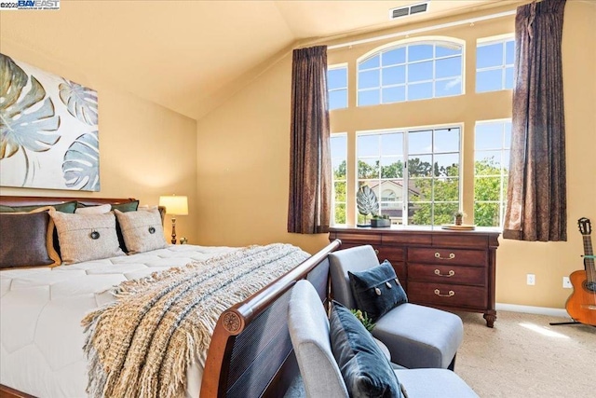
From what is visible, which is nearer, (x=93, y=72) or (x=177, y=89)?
(x=93, y=72)

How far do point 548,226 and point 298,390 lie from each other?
2.81m

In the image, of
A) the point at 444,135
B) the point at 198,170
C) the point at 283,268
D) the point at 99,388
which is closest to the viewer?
the point at 99,388

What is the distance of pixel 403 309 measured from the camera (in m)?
1.99

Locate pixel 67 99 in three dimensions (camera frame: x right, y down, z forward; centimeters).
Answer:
(-210, -91, 260)

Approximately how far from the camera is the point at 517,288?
3.05m

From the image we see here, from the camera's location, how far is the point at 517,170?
9.55 feet

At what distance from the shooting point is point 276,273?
5.44ft

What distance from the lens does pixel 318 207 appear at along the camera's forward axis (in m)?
3.61

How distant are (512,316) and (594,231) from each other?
3.79 feet

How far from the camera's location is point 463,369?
6.66 feet

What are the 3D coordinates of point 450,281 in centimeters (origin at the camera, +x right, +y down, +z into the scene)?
(150, 80, 280)

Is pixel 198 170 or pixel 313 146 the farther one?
pixel 198 170

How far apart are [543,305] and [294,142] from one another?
3.26 meters

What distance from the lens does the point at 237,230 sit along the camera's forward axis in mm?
4137

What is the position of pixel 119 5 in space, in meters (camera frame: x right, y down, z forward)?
(-1.47, -1.60, 2.36)

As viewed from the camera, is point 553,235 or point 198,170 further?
point 198,170

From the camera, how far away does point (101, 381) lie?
107cm

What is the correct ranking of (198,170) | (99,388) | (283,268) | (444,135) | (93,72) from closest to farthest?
(99,388)
(283,268)
(93,72)
(444,135)
(198,170)

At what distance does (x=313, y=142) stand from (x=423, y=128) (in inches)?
52.1

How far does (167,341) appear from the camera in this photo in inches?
40.2

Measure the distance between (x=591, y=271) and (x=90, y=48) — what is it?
496 centimetres

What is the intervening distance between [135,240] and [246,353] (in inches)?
70.1
